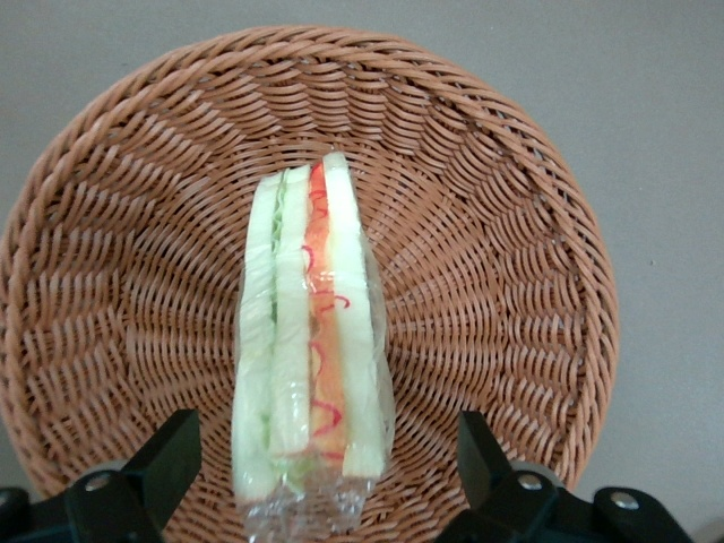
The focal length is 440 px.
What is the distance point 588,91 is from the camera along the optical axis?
246mm

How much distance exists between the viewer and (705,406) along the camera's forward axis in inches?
10.80

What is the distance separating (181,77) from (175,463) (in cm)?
15.3

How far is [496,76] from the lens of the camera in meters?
0.24

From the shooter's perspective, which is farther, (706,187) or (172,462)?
(706,187)

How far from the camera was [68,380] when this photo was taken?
0.22 m

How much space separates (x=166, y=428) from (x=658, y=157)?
28.4 cm

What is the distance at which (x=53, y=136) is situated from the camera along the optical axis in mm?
240

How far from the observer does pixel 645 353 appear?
0.27 metres

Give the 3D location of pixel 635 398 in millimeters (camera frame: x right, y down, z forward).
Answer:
(169, 76, 272)

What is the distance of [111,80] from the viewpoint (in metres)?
0.24

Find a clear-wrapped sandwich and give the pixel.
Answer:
(309, 351)

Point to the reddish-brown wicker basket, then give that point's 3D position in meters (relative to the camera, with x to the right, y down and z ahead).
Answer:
(497, 226), at (0.071, -0.027, 0.235)

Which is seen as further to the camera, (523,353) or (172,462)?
(523,353)

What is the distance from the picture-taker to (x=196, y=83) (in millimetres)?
192

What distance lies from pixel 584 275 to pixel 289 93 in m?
0.16

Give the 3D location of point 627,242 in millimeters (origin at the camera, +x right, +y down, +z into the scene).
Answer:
(156, -21, 259)

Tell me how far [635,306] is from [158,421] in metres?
0.29

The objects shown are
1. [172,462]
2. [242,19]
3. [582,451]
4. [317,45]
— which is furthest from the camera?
[242,19]
